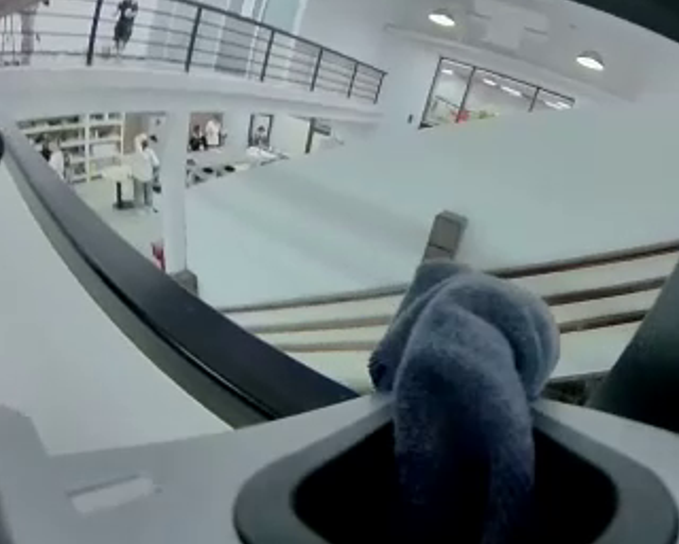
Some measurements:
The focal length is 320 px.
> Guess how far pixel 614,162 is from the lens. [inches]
Approximately 38.8 in.
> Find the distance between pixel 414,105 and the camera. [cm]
Roughly 712.4 cm from the viewpoint.
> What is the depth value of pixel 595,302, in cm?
It's about 119.9 cm away.
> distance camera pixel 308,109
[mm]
It's roughly 5510 mm from the lens.
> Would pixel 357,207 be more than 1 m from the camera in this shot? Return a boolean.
true
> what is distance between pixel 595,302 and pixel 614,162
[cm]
roughly 69.0 cm
